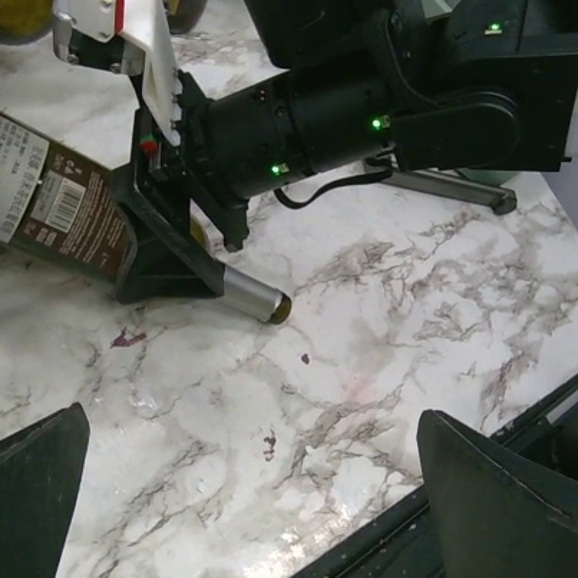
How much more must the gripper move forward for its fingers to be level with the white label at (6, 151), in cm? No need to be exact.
~20 cm
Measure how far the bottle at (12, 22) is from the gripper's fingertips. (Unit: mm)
~380 mm
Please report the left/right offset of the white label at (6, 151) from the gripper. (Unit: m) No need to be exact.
left by 0.14 m
